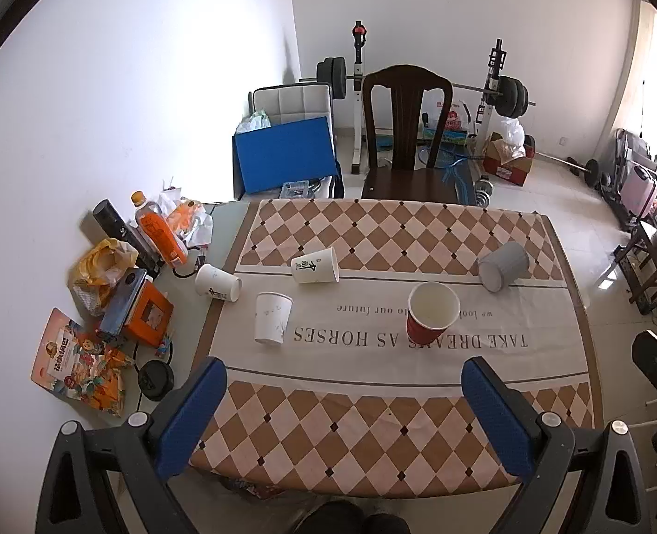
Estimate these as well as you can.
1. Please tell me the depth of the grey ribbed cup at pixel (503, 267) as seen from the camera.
19.9 inches
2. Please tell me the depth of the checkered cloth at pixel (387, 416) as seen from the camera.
17.2 inches
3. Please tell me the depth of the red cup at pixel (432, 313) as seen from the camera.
18.9 inches
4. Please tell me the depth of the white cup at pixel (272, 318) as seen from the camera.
20.0 inches
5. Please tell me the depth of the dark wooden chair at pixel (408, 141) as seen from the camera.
49.1 inches
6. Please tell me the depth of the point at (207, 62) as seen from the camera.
31.4 inches
